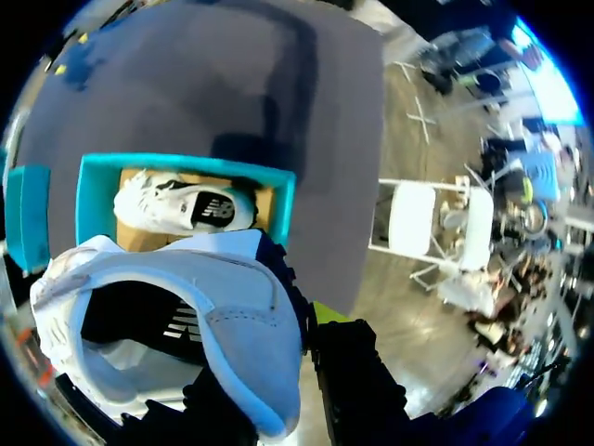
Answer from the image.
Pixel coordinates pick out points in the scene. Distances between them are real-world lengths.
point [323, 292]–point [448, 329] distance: 300.6 cm
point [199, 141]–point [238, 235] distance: 31.7 cm
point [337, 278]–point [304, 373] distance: 156.7 cm
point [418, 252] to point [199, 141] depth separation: 61.9 cm
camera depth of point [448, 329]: 195.1 cm
